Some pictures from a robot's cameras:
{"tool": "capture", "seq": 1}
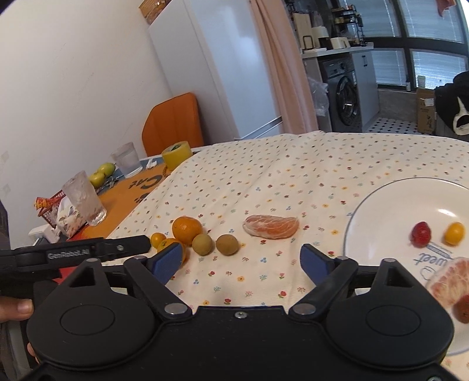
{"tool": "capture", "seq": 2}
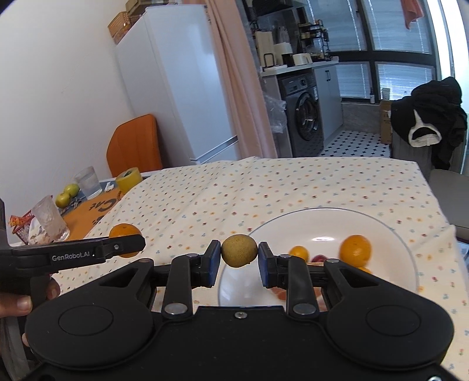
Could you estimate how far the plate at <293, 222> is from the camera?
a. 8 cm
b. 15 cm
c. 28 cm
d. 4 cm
c
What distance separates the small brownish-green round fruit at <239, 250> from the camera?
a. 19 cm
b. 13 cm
b
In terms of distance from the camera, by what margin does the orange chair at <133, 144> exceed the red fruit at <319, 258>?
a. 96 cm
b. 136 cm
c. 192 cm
a
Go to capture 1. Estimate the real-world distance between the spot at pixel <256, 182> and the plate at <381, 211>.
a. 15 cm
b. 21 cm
b
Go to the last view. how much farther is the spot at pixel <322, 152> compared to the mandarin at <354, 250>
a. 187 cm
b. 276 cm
a
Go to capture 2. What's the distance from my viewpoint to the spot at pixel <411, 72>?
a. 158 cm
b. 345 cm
a
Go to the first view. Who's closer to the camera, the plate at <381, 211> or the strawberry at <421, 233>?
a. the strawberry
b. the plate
a
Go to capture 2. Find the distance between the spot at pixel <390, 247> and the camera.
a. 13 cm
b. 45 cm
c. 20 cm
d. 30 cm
c
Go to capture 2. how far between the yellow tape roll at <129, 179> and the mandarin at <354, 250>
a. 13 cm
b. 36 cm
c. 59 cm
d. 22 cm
c
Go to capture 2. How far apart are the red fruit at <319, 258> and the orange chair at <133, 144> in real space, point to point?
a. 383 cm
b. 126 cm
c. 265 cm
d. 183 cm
b
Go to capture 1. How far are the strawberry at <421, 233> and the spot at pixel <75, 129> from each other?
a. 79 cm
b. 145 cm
b
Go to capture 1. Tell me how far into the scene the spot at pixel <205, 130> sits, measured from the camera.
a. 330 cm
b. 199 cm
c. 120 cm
c
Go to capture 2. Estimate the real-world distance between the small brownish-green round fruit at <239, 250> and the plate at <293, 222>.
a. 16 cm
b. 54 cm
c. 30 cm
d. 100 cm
a
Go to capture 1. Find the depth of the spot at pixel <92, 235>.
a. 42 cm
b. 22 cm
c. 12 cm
a
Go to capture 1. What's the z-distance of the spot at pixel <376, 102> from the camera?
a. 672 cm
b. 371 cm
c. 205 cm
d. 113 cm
c
